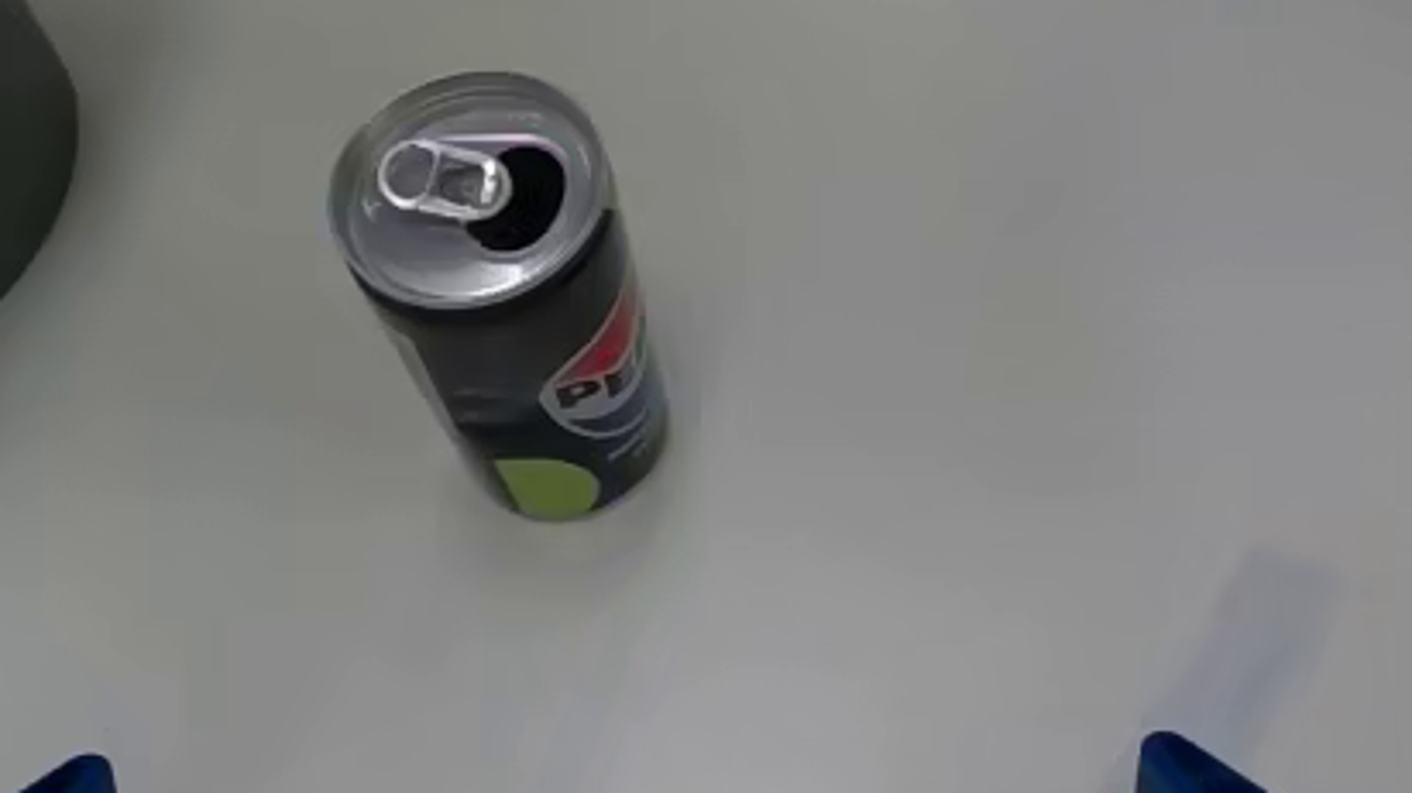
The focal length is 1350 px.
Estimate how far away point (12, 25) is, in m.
0.369
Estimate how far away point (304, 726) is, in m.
0.313
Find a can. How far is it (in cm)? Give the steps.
Location: (499, 248)
Edges: (403, 352), (624, 241)
Span in pixels = sqrt((624 - 403)^2 + (352 - 241)^2) = 247 px
True span: about 4.7 cm
Depth = focal length * true span / span in pixels = 1350 * 4.7 / 247 = 25.7 cm
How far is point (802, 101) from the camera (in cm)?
37.2
